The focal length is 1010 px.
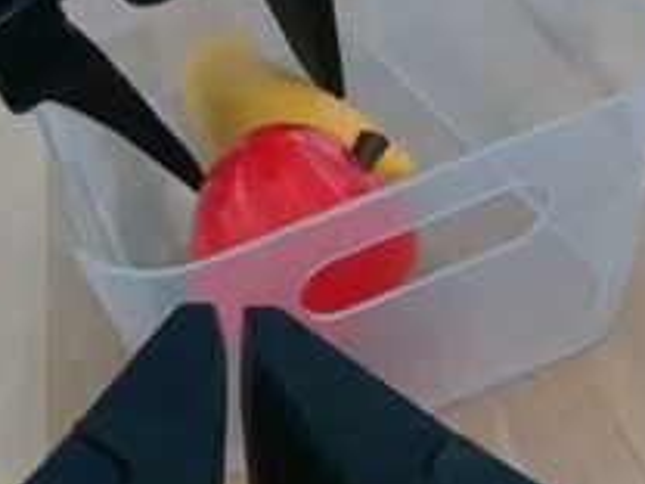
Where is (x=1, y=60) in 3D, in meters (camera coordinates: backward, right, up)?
(-0.242, -0.081, 0.046)

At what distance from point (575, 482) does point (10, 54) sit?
0.545 ft

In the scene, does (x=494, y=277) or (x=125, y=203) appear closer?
(x=494, y=277)

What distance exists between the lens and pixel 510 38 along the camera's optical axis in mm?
301

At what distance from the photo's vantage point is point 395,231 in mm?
201

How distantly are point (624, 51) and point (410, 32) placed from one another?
0.401 ft

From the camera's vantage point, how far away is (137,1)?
226mm

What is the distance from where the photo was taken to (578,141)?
205 millimetres

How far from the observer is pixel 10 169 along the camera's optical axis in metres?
0.361

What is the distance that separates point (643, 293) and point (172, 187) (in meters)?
0.143

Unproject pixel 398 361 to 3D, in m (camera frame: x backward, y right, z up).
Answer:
(-0.234, 0.016, -0.026)

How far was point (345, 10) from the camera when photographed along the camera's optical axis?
0.385 meters

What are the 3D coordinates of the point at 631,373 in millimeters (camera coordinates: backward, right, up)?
(-256, 71, -31)

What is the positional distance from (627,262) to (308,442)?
18.0 centimetres

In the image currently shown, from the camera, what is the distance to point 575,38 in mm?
269

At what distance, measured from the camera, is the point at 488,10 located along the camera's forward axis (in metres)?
0.307

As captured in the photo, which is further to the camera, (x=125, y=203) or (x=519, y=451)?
(x=125, y=203)

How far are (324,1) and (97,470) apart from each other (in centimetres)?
24.5

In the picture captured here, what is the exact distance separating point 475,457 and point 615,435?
18.0cm

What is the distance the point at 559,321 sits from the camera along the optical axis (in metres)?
0.247
